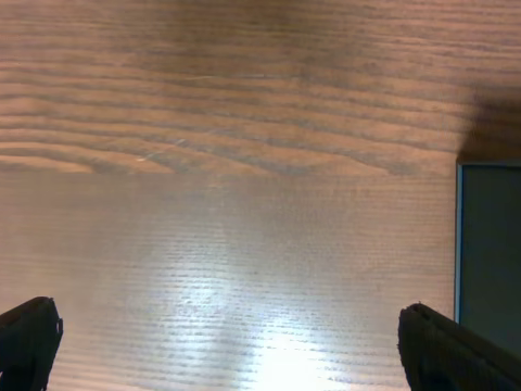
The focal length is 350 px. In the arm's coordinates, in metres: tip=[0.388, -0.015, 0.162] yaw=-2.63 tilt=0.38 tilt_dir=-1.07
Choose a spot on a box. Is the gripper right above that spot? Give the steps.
Box: at (517, 194)
Where the gripper would land: (229, 223)
Gap right in the picture ≈ 0.167 m
Gap up in the picture ≈ 0.028 m
Picture right, in the arm's axes = (cos(yaw), sin(yaw)) = (cos(-2.63), sin(-2.63)) = (-0.872, -0.490)
Picture up, in the arm's axes = (-sin(yaw), cos(yaw)) = (0.490, -0.872)
Move = gap right × picture right + gap up × picture up = 0.167 × (-0.872, -0.490) + 0.028 × (0.490, -0.872) = (-0.132, -0.106) m
Target = tip + move = (0.388, -0.015) + (-0.132, -0.106) = (0.256, -0.121) m
Distance to move = √((-0.132)² + (-0.106)²) = 0.169 m
Lined up (within 0.02 m)? 0.169 ≥ 0.02, so no
